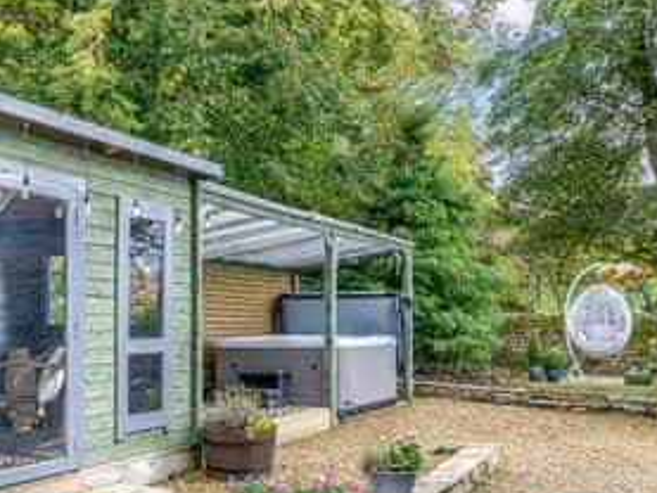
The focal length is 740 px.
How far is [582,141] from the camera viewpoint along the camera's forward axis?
13427 millimetres

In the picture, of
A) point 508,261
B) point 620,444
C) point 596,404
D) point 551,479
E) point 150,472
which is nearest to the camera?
point 150,472

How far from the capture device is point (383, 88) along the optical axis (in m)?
13.5

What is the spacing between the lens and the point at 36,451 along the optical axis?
4.76 meters

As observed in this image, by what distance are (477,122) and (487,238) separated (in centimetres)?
278

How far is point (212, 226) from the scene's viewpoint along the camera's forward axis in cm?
850

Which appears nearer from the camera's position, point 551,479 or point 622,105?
point 551,479

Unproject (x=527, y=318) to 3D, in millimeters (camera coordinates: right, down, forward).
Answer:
(3888, 1502, 15089)

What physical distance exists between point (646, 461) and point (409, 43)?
23.3ft

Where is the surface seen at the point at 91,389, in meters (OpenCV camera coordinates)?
(-1.75, 1.06, 5.26)

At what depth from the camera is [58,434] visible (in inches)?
194

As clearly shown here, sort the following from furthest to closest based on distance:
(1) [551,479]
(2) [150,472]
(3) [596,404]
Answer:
(3) [596,404] > (1) [551,479] > (2) [150,472]

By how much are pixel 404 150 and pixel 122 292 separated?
9373 mm

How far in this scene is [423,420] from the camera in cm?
1009

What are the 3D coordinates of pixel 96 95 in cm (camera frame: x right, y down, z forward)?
(-277, -175, 885)

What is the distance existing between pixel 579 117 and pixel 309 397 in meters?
7.29

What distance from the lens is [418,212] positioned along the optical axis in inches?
550

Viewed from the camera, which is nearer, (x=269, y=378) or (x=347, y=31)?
(x=269, y=378)

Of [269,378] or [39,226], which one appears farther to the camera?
[269,378]

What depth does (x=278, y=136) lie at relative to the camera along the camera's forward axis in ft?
36.1

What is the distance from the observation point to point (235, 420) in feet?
20.3

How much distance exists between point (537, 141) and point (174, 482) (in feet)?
32.9

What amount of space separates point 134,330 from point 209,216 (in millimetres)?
2484
